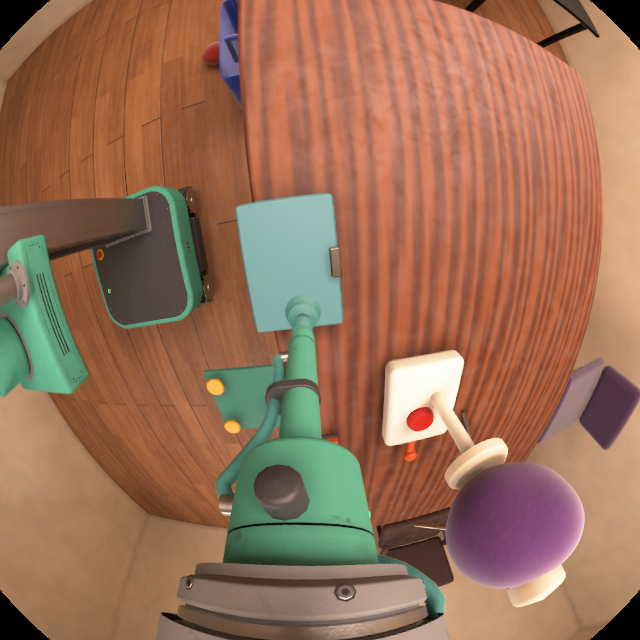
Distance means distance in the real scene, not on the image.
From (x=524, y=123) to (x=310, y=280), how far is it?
22.28 inches

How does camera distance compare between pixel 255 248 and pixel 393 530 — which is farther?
pixel 393 530

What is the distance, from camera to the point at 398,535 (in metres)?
1.31

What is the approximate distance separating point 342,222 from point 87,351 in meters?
1.89

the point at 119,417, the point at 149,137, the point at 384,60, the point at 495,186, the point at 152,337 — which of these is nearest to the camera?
the point at 384,60

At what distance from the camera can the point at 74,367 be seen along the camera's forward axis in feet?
1.10

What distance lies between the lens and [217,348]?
1.24 meters

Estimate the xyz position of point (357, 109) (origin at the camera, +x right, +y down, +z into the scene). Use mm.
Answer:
(58, -328, 294)

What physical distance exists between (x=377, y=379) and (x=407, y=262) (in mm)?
234

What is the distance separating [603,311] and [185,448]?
347.4 cm

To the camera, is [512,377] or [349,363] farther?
[512,377]

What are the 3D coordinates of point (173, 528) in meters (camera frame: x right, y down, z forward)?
(-1.931, 2.748, 2.111)

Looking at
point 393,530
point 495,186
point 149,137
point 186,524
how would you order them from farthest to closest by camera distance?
point 186,524 > point 393,530 > point 149,137 > point 495,186

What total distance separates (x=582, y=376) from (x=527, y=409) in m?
0.83

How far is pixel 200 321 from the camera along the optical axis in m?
1.18

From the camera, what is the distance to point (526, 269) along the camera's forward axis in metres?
0.41

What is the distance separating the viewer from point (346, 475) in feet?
0.21

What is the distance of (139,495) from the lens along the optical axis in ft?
6.53

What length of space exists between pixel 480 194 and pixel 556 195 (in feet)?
0.83

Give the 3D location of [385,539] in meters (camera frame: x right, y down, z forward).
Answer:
(0.490, 1.642, 1.338)

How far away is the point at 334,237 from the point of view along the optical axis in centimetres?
33.9

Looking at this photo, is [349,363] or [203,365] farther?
[203,365]

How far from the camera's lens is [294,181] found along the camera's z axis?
1.113ft
